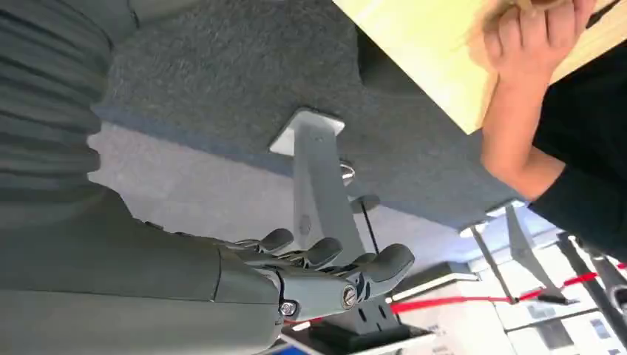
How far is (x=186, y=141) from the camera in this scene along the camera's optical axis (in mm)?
1540

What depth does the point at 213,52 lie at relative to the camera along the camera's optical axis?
1.17m

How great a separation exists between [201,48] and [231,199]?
3.684ft

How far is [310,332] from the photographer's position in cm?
115.3

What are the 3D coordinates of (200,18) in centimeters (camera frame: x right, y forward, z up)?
(-37.9, 105.4, 53.4)

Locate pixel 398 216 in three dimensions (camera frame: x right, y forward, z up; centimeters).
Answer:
(76.1, 290.3, -33.2)

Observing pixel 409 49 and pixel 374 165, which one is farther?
pixel 374 165

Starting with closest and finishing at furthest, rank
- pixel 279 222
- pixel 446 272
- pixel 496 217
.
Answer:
1. pixel 279 222
2. pixel 496 217
3. pixel 446 272

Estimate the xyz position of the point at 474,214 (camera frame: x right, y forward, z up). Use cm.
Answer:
(163.4, 325.0, -35.1)

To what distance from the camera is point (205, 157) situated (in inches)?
65.76

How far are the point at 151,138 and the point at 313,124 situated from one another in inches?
29.90

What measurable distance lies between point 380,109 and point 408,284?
368.2 centimetres

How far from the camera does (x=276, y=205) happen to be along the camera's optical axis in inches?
89.32

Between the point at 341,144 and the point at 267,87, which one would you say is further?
the point at 341,144

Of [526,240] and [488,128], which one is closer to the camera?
[488,128]

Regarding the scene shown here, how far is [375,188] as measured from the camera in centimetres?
235.2

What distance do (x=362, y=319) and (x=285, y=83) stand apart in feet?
3.18

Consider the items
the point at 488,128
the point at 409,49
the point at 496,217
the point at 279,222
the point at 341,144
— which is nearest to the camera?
the point at 409,49

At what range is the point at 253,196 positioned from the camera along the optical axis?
6.894 feet

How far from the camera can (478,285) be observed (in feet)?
14.90

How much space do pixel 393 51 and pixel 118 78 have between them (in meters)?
1.16

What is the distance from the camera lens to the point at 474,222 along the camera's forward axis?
3469mm

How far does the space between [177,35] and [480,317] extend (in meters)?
4.69
